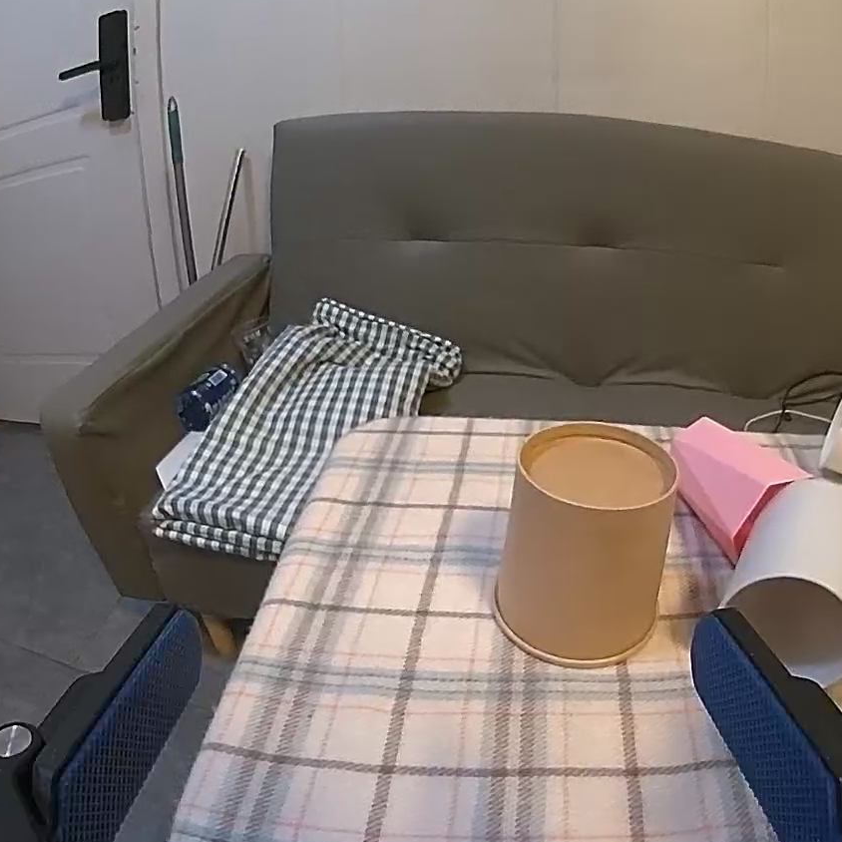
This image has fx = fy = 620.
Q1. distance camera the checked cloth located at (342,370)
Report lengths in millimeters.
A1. 899 millimeters

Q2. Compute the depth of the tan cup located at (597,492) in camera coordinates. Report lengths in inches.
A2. 10.2 inches

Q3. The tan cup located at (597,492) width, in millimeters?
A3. 72 millimeters

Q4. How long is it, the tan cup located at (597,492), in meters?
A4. 0.117 meters

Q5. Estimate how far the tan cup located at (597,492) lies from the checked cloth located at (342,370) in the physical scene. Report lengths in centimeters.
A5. 68.8 centimeters

